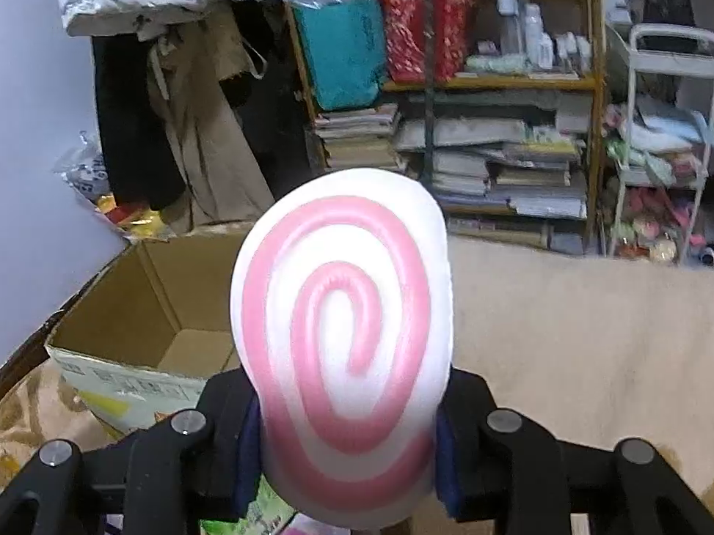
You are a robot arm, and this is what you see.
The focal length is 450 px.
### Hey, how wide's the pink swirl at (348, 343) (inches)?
1.8 inches

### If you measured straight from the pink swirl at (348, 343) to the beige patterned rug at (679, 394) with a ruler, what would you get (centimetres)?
32.7 centimetres

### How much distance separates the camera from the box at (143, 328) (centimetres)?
36.8 centimetres

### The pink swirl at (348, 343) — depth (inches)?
3.4 inches

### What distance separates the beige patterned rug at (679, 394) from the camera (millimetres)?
258 millimetres

